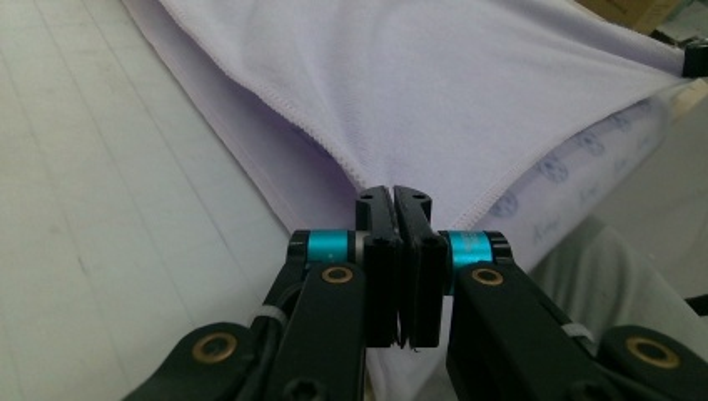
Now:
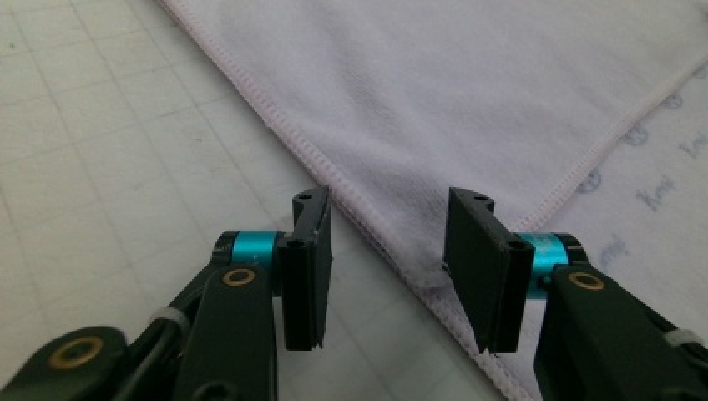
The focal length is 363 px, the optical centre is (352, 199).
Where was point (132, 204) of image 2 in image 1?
[45, 102]
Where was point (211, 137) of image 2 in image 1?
[118, 70]
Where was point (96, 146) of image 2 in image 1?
[23, 65]
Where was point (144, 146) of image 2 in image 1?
[63, 69]
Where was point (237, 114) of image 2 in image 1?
[144, 58]
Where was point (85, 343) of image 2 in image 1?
on the gripper
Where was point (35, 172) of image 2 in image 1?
out of view
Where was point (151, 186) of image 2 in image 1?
[63, 93]
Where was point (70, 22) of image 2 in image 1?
out of view
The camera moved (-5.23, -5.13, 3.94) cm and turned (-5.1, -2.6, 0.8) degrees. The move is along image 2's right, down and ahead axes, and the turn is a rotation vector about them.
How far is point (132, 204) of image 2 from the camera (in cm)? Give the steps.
Match in image 1: (45, 102)
Lens distortion: small
Corrected for the turn = (45, 102) rotated by (5.1, 2.6, -0.8) degrees = (63, 75)
Shift in y = 75 - 204 = -129 px
Pixels from centre = 75 - 199 = -124 px
Depth = (focal length × move down - pixels from centre × move ahead) / shift = (363 × (-5.13) - (-124) × 3.94) / (-129) = (-1862.19 - (-488.56)) / (-129) = -1373.63 / (-129) = 10.6 cm
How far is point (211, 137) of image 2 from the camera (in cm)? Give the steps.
Match in image 1: (118, 70)
Lens distortion: small
Corrected for the turn = (118, 70) rotated by (5.1, 2.6, -0.8) degrees = (131, 40)
Shift in y = 40 - 137 = -97 px
Pixels from centre = 40 - 199 = -159 px
Depth = (focal length × move down - pixels from centre × move ahead) / shift = (363 × (-5.13) - (-159) × 3.94) / (-97) = (-1862.19 - (-626.46)) / (-97) = -1235.73 / (-97) = 12.7 cm
